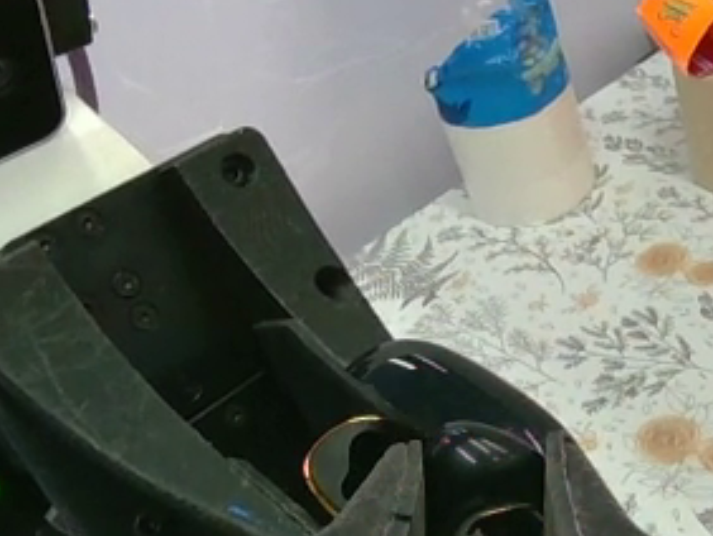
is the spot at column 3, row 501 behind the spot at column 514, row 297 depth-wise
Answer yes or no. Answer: No
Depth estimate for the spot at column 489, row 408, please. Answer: 16.8 cm
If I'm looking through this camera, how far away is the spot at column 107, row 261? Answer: 21.9 cm
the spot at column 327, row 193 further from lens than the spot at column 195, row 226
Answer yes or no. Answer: Yes
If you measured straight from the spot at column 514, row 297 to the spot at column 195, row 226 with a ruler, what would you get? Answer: 56.9 cm
